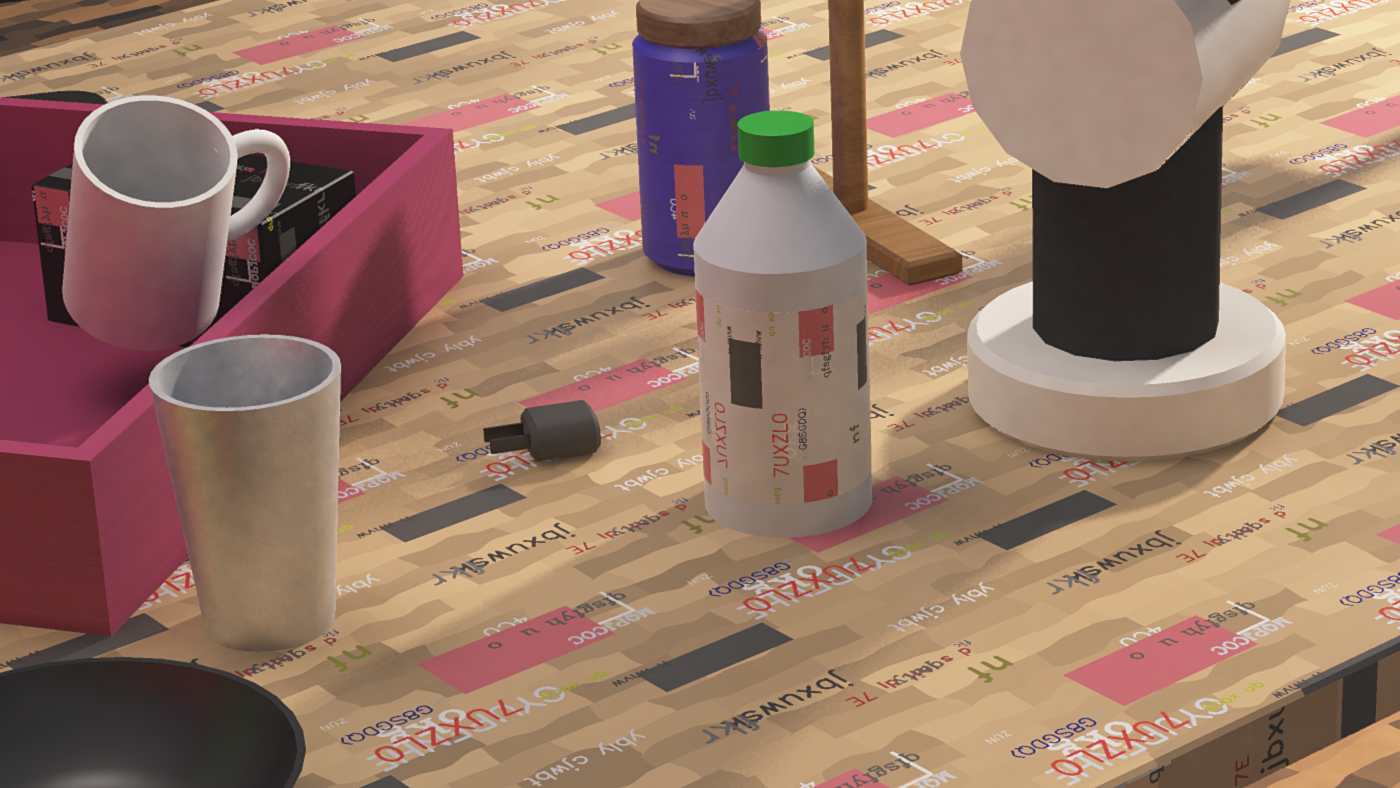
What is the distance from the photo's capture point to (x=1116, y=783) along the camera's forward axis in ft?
4.107

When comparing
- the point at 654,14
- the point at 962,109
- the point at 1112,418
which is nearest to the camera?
the point at 1112,418

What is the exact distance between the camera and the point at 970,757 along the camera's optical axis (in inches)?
50.00

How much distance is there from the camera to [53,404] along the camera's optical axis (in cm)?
158.4

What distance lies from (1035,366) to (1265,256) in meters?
0.240

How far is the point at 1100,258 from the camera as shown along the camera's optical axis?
1484mm

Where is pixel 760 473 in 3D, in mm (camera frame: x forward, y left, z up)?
(1429, -24, -32)

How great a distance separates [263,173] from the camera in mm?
1645

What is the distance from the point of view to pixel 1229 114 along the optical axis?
6.164ft

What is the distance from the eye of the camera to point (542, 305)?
167.5 centimetres

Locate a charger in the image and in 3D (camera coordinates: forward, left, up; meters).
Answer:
(549, 432), at (1.505, 0.064, -0.016)

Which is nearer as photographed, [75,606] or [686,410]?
[75,606]

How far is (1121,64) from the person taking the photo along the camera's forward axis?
1427 mm

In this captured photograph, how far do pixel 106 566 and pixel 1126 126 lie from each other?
0.441 meters

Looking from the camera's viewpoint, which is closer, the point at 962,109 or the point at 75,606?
the point at 75,606

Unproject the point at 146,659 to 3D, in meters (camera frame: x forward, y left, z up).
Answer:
(1.280, 0.199, -0.095)

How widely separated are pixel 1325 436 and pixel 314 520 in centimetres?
43.9

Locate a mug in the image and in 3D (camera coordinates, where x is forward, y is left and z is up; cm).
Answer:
(155,247), at (150.6, 23.0, 6.2)

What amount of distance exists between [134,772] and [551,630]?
0.184m
